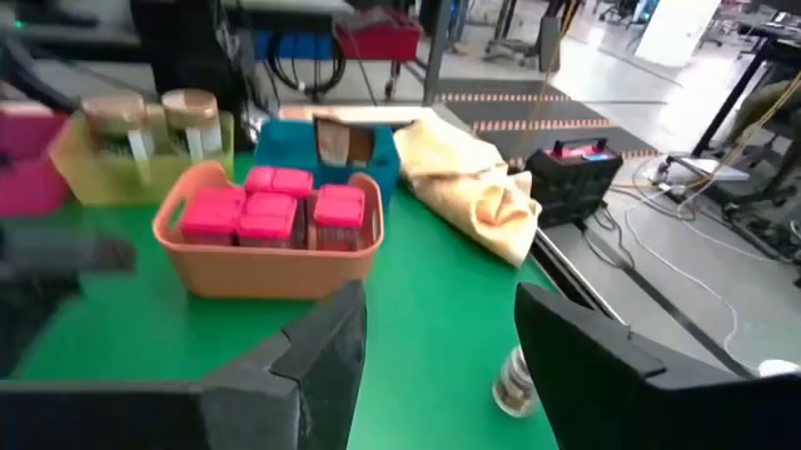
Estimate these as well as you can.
How far forward of the tool tip is the red-lidded box @ (341,199), along the tool axis? 30.4cm.
how much left or right till im lined up with the red-lidded box @ (341,199) Left: 7.9cm.
